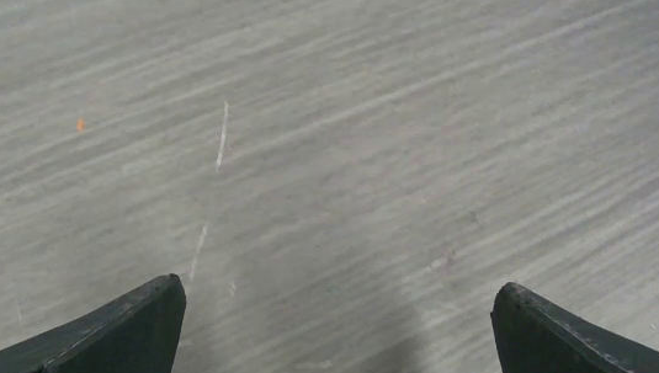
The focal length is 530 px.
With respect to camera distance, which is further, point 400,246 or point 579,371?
point 400,246

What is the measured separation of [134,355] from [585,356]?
0.303 ft

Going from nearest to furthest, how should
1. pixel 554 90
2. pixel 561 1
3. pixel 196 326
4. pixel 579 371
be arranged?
pixel 579 371, pixel 196 326, pixel 554 90, pixel 561 1

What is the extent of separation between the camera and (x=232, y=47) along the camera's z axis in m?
0.23

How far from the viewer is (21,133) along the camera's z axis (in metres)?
0.21

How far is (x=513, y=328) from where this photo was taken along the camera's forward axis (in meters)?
0.13

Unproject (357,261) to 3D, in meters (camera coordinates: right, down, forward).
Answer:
(0.011, 0.028, 0.198)

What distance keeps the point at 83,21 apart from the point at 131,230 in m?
0.10

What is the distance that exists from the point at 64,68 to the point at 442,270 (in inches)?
6.65

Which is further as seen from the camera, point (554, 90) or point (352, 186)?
point (554, 90)

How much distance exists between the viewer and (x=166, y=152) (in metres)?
0.21

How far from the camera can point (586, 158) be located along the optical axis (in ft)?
0.74

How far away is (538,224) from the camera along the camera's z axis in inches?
8.34

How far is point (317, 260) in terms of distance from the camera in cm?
19.7

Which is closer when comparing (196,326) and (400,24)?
(196,326)

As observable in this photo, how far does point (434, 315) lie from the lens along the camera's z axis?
19.3cm

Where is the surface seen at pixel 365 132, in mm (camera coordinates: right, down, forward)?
(15, -22, 220)

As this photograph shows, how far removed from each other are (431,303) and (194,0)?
0.530 feet

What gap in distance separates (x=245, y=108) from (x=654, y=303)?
181 mm

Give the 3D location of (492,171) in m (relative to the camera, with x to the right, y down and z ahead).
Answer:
(0.067, -0.006, 0.219)

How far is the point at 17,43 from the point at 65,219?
0.08 metres

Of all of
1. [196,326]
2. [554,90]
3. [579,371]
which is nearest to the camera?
[579,371]

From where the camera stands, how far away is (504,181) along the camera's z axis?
0.22 metres
